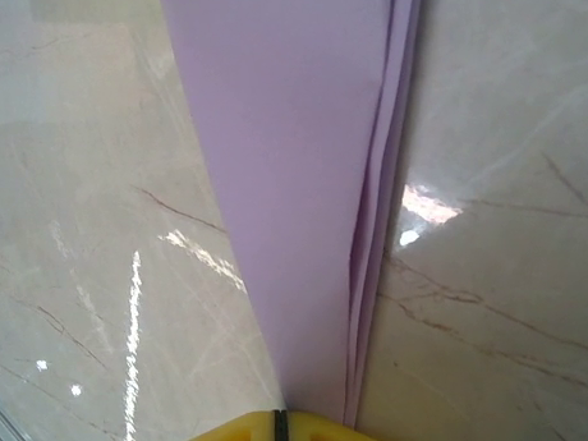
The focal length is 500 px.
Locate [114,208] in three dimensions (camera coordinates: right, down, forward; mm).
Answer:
(-37, -2, 103)

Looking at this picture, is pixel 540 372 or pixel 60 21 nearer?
pixel 540 372

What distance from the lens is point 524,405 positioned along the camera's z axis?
62mm

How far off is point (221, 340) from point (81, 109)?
53 mm

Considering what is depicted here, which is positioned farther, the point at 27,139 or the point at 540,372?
the point at 27,139

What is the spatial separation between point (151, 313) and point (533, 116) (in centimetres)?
8.5

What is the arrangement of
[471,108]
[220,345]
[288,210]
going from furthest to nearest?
[220,345] > [288,210] > [471,108]

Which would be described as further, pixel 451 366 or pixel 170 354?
pixel 170 354

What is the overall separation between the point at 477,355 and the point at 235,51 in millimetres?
52

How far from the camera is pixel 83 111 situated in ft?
0.321

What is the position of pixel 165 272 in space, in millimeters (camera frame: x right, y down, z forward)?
(-26, 11, 100)

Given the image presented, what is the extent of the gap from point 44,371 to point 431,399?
0.142 meters

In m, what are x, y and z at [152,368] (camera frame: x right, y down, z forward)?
(-0.034, 0.035, 0.116)

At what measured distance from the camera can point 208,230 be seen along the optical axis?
0.286ft

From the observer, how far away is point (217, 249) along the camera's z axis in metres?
0.088

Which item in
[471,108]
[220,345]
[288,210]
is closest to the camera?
[471,108]

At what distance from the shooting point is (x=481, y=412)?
0.066 meters

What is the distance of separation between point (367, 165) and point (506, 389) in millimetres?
33

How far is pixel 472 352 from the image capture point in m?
0.064

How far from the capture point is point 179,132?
3.27 inches

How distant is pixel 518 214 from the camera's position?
55mm

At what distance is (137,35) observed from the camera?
0.081 m
